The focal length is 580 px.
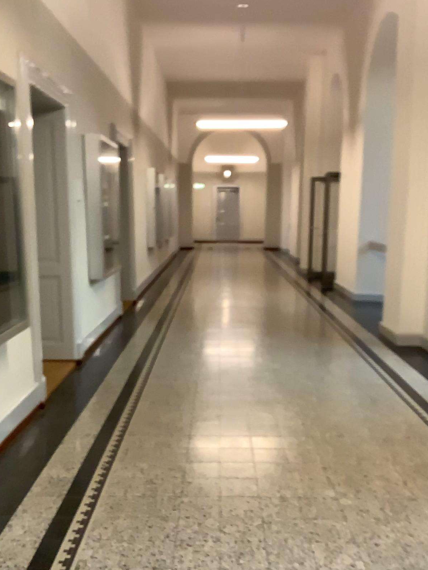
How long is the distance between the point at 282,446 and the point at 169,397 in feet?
3.91

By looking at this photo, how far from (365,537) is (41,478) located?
1700 mm

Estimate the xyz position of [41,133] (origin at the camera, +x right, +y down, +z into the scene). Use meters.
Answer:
(-1.43, -1.26, 4.86)

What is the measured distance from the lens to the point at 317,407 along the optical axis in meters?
4.27

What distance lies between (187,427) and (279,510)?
47.0 inches

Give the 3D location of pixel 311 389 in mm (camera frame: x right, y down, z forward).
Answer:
(791, 845, 4698)

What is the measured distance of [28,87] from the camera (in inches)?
167

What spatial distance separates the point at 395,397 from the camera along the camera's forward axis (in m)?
4.53

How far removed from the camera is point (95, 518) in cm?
274

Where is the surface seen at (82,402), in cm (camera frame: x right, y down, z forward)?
(-99, 88, 435)

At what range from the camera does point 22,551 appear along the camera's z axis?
2.48 metres

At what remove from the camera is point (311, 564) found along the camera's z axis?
7.88 ft

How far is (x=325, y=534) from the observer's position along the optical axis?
103 inches

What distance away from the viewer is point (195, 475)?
3.20 meters

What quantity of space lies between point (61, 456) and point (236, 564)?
1.41m

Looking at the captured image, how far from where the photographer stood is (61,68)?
488 cm

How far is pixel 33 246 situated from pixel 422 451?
2.82 metres
